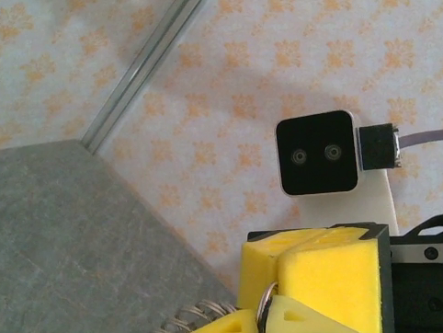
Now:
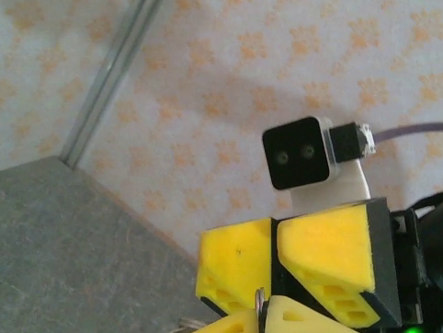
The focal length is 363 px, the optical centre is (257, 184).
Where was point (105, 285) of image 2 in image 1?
[116, 271]
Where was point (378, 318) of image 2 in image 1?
moved
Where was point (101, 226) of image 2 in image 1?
[116, 213]
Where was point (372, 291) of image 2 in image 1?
moved
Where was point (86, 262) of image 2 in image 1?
[100, 246]
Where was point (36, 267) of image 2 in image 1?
[52, 244]
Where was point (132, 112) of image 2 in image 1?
[160, 106]
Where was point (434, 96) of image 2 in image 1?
out of view
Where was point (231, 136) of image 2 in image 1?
[255, 139]
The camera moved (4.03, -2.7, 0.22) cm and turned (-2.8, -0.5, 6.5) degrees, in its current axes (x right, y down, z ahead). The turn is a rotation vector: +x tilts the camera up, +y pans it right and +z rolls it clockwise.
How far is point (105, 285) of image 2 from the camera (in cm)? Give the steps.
Same point in image 1: (116, 271)
Lens distortion: small
Corrected for the turn = (116, 271) rotated by (2.8, 0.5, -6.5) degrees = (131, 267)
Disparity in x = 131 - 105 = 26 px
Pixels from centre = 131 - 257 = -126 px
Depth = (focal length × move right - pixels from centre × move ahead) / disparity = (363 × 4.03 - (-126) × 0.22) / 26 = (1462.89 - (-27.72)) / 26 = 1490.61 / 26 = 57.3 cm
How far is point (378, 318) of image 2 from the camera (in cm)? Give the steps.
Same point in image 1: it moved, so can't triangulate
Estimated depth ≈ 14.5 cm
